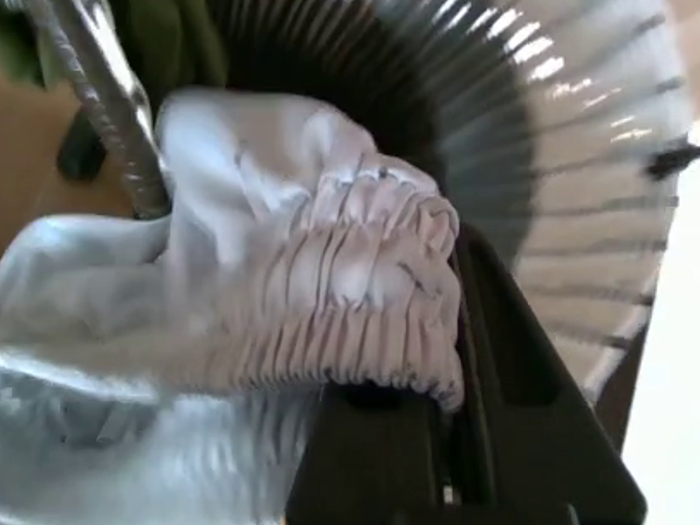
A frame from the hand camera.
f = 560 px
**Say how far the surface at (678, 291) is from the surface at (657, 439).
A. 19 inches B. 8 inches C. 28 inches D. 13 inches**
B.

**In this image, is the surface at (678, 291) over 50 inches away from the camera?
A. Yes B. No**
B.

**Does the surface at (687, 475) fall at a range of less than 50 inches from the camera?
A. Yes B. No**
A.

